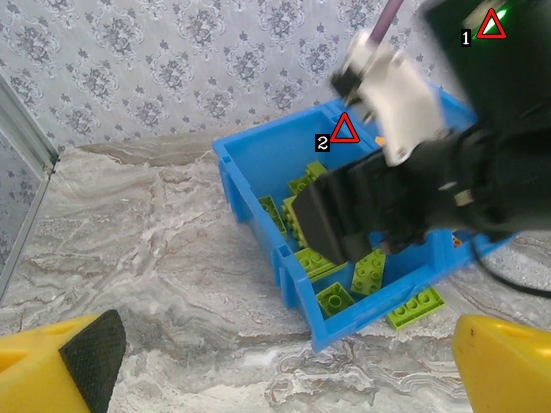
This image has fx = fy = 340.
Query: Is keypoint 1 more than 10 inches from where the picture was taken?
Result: no
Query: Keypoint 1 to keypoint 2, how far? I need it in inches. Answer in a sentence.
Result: The distance separating keypoint 1 and keypoint 2 is roughly 11.4 inches.
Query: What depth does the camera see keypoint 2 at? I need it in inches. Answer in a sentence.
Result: Along the camera's viewing axis, keypoint 2 is 15.9 inches out.
